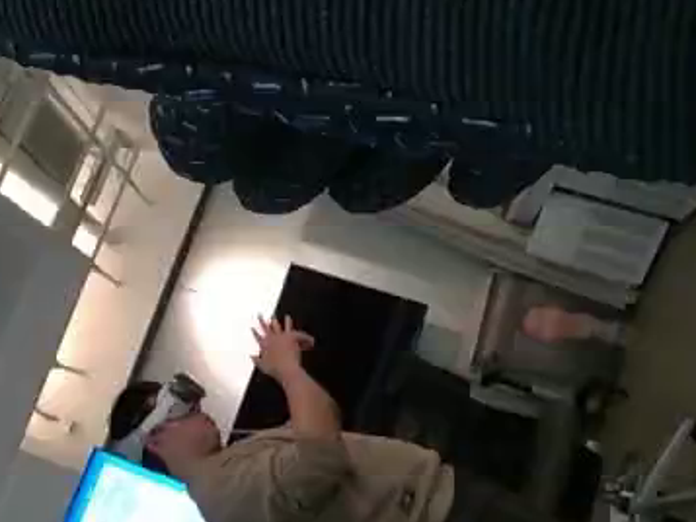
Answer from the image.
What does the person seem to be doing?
Using a headset and gesturing with a hand
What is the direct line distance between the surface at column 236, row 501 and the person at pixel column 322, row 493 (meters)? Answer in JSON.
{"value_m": 0.172}
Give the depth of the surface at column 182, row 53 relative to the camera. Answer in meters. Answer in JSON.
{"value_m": 0.093}
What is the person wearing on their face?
A white and dark headset is on the person's face.
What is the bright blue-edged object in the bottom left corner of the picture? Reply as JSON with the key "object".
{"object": "glowing screen"}
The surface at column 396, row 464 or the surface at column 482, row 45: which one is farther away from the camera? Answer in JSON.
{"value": "surface at column 396, row 464"}
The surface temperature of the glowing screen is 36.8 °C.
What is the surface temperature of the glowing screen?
36.8 °C
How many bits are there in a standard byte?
Eight bits
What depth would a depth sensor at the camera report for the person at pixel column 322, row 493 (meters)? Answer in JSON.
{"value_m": 1.474}
